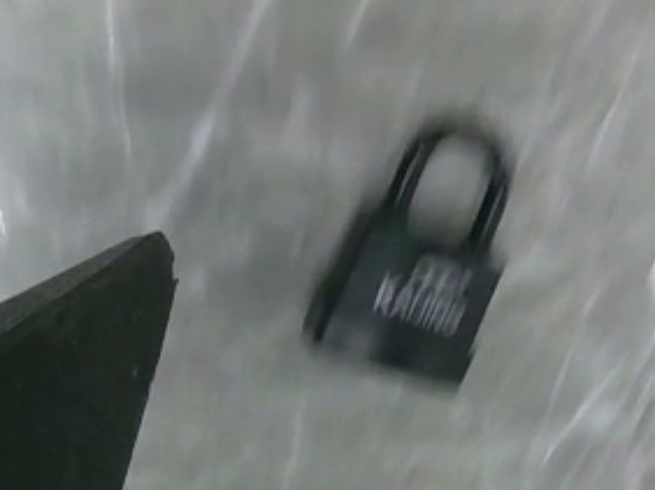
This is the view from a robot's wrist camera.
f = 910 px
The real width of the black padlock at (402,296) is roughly fifty-three millimetres.
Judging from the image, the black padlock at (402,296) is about eighty-nine millimetres long.
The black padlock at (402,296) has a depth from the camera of two hundred ninety-six millimetres.
